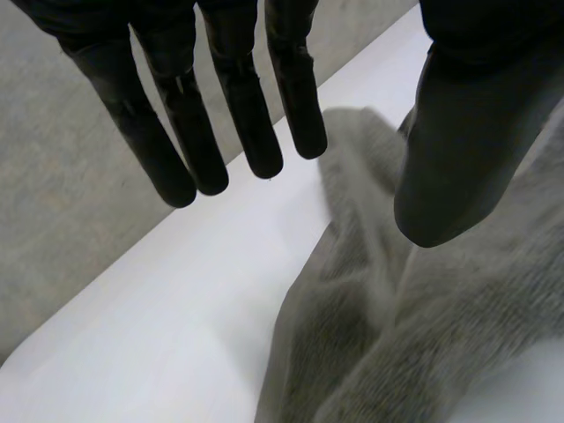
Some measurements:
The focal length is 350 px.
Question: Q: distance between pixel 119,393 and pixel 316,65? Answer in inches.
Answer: 28.4 in.

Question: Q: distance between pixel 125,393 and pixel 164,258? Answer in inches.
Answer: 8.9 in.

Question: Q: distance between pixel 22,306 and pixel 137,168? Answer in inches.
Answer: 12.0 in.

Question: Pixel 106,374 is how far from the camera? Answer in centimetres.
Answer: 36.5 cm.

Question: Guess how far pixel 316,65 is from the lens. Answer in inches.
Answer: 30.8 in.

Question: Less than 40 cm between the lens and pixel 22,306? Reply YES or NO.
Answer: NO.

